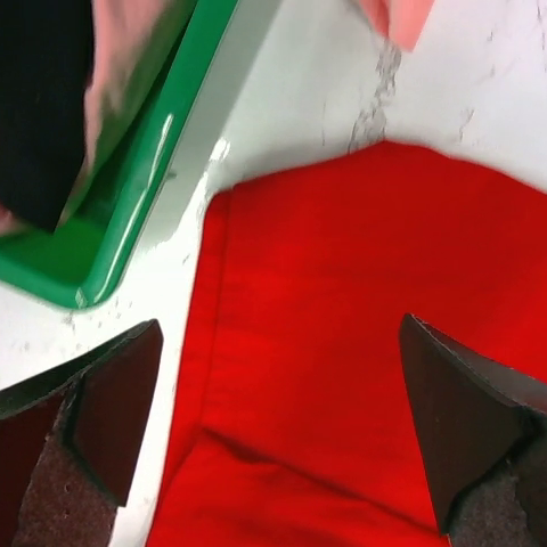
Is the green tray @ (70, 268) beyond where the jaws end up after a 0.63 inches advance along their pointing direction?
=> Yes.
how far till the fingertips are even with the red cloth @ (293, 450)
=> 0.4 inches.
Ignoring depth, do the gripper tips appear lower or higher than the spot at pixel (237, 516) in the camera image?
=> Higher.
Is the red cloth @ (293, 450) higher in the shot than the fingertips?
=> No.
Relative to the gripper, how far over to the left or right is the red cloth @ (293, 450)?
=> Right by 0.3 inches.
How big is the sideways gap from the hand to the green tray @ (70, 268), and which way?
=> Left by 3.5 inches.
